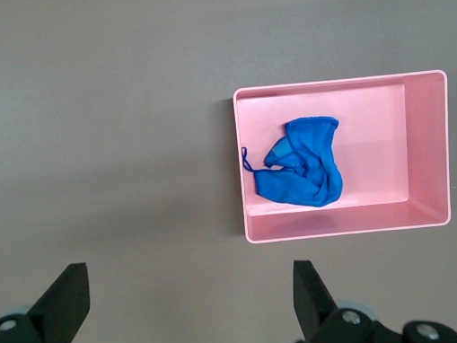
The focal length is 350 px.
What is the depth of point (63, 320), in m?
0.125
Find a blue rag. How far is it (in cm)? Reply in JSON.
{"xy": [308, 178], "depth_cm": 61.5}
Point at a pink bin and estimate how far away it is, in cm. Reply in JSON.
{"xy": [390, 140], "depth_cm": 62.5}
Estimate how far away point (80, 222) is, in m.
0.648
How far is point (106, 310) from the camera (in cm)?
66.7
